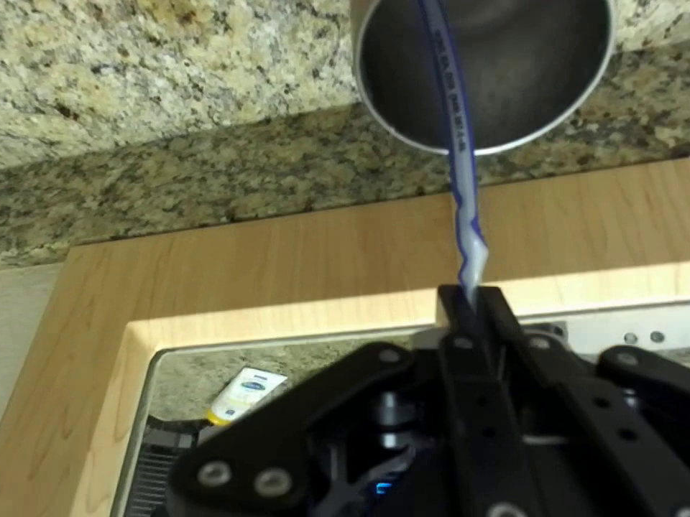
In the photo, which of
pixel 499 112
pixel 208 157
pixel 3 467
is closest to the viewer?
pixel 499 112

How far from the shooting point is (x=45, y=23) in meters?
0.296

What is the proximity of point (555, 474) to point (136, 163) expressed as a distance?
332mm

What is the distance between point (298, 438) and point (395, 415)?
0.034 meters

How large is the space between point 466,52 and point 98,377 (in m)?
0.224

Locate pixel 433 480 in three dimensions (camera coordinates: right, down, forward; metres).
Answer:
(0.015, 0.036, 0.085)

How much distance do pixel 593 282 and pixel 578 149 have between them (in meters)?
0.073

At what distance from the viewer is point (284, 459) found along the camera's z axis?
0.293 ft

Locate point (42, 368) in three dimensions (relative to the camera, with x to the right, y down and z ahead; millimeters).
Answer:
(-149, 55, 272)

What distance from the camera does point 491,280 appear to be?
221mm

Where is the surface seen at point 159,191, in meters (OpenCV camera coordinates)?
(-0.112, -0.041, 0.329)

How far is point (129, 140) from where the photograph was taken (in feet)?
1.195

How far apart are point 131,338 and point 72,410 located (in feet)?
0.133

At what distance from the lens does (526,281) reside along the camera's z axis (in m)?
0.217

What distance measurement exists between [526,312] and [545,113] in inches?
3.37

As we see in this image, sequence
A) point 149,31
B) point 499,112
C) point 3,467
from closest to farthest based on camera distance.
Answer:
point 499,112 < point 3,467 < point 149,31

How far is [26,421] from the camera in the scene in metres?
0.256

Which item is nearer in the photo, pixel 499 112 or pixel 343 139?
pixel 499 112

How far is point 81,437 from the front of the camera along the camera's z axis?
242 mm

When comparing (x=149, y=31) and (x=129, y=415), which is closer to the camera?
(x=129, y=415)

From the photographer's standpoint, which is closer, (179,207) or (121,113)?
(179,207)

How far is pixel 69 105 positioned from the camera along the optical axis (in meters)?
0.343

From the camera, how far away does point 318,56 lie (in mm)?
298
